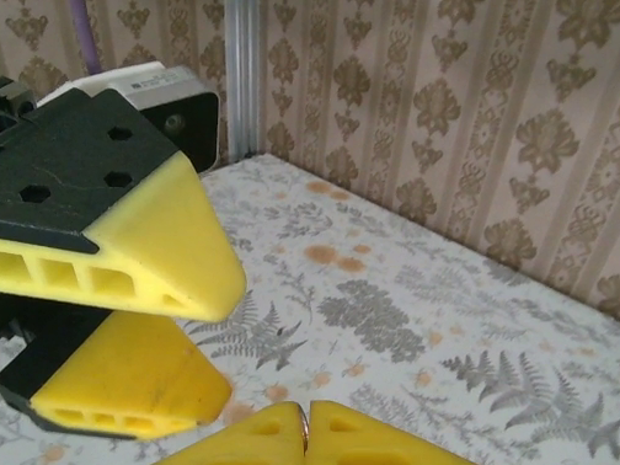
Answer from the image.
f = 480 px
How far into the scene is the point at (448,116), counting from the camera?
61.5 cm
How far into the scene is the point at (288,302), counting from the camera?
52.4 cm
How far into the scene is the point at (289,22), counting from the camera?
74.8 cm
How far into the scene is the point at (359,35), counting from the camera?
66.8 cm
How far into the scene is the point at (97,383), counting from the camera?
14.3 cm
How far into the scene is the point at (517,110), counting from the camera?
55.3 cm
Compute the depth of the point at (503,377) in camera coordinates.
45.2 cm
